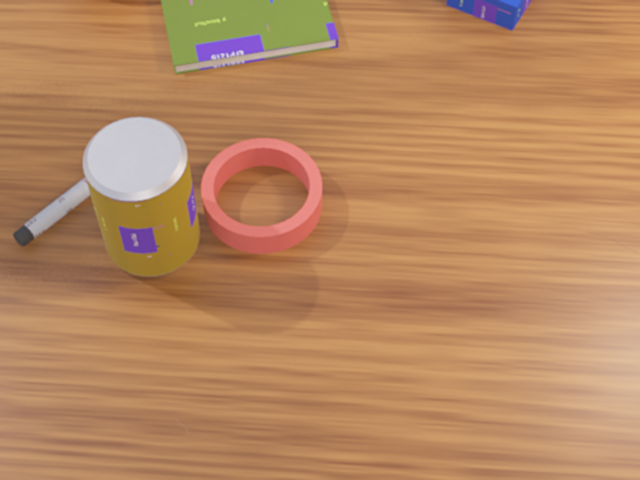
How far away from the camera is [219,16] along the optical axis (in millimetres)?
1043

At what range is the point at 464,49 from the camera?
40.80 inches

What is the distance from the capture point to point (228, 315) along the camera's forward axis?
893mm

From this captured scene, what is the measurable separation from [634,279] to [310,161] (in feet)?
0.877

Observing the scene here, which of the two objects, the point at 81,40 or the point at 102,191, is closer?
the point at 102,191

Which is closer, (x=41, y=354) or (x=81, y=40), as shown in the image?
(x=41, y=354)

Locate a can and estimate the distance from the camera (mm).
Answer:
(143, 195), 821 mm

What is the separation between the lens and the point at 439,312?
0.894 meters

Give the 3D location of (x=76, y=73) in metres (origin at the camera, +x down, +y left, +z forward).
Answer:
(-0.144, 0.210, 1.023)

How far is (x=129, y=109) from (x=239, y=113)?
93mm

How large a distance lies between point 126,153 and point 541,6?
0.431 meters

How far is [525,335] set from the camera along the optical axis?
88.3cm

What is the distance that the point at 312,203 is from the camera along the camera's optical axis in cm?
91.9

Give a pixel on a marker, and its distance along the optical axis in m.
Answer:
(52, 213), 0.929 m

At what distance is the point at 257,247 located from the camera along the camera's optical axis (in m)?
0.915

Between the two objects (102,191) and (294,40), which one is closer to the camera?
(102,191)

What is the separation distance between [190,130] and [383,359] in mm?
264

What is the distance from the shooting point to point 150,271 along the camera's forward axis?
900 millimetres

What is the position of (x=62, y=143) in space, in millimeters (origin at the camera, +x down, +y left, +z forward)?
(-80, 213, 982)
